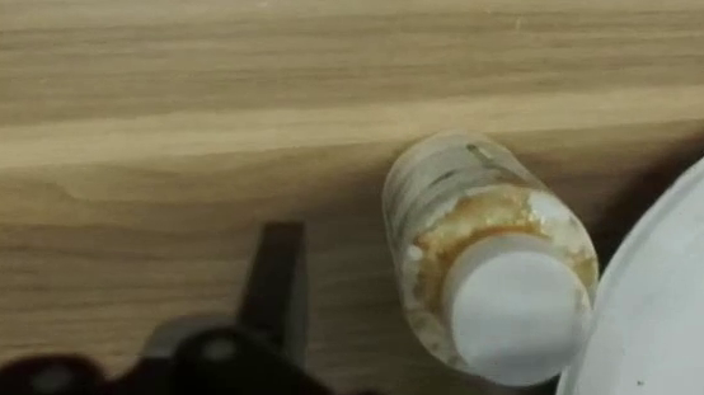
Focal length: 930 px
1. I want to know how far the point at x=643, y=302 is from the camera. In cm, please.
25.4 cm
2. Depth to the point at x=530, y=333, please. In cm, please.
17.3 cm
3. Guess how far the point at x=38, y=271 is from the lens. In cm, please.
26.9 cm
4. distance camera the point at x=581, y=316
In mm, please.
173 mm
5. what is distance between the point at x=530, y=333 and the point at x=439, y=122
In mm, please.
100 mm
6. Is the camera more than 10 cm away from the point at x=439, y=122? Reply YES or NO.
YES
